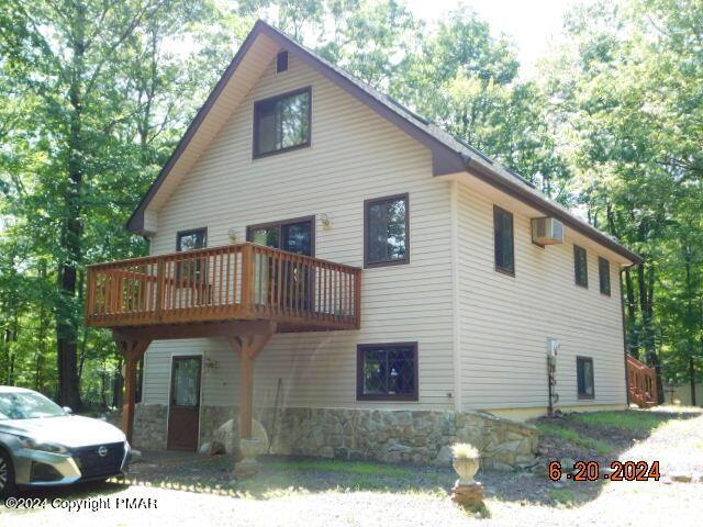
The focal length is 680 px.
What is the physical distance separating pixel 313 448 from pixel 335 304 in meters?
2.97

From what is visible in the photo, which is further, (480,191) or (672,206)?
(672,206)

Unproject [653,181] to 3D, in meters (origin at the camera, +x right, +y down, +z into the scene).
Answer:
(9.43, -2.56, 21.38)

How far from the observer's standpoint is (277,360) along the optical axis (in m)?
14.7

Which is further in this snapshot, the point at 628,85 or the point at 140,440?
the point at 628,85

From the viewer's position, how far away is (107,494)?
9547 mm

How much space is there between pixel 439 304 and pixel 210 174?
7.07 meters

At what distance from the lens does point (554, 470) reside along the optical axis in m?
10.6

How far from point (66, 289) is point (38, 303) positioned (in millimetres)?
1558

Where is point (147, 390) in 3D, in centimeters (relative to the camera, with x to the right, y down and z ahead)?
(-508, 316, 1703)

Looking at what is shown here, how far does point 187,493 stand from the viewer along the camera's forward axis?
32.0 feet

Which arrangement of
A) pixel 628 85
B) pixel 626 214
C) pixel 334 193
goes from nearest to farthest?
1. pixel 334 193
2. pixel 628 85
3. pixel 626 214

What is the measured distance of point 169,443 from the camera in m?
16.1

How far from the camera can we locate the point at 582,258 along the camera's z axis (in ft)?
61.8

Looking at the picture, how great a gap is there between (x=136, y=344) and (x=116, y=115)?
36.3 feet

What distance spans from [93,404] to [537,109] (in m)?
27.0

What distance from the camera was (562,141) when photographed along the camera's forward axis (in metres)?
30.2

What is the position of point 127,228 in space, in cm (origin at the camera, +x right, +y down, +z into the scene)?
(-577, -89, 1766)

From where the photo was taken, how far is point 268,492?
31.7 feet

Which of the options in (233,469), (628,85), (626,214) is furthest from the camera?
(626,214)

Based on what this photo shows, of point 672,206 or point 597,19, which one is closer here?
point 672,206

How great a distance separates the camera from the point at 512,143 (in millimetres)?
32062

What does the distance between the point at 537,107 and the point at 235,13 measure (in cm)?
1465
